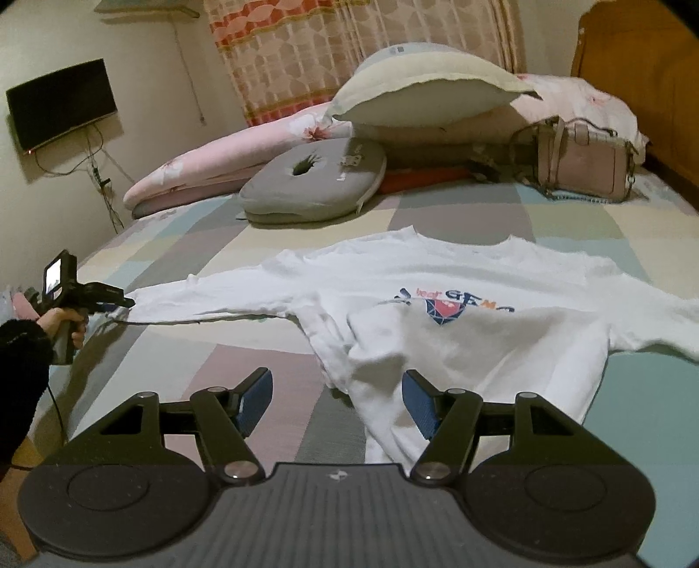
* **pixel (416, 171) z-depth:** 71 cm
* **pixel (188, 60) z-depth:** 197 cm
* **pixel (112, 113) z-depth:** 143 cm
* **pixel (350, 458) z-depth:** 25 cm
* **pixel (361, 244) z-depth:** 50 cm
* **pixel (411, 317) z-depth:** 23 cm
